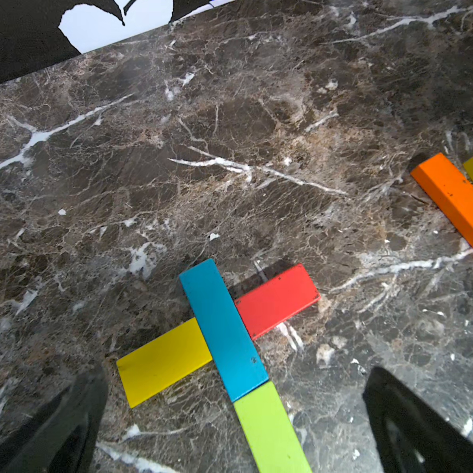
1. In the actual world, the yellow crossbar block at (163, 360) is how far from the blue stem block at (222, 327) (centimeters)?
4.5 cm
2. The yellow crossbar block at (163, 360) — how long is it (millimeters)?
59 mm
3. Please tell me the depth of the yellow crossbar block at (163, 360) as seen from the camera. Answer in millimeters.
182 mm
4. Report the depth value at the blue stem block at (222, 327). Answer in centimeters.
18.9 cm
